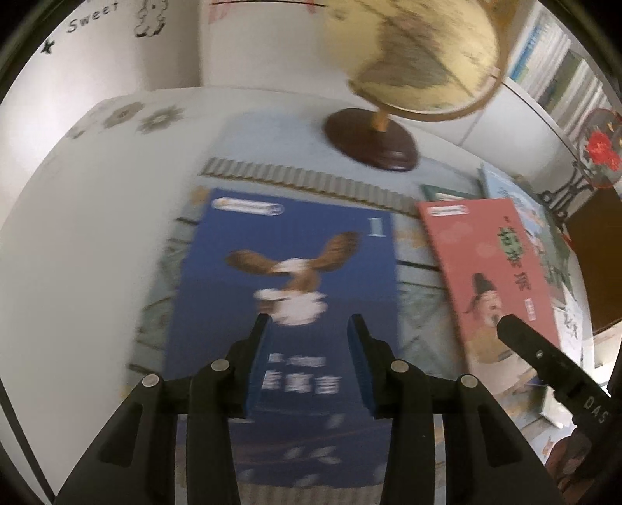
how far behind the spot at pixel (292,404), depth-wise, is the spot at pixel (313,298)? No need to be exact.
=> 34mm
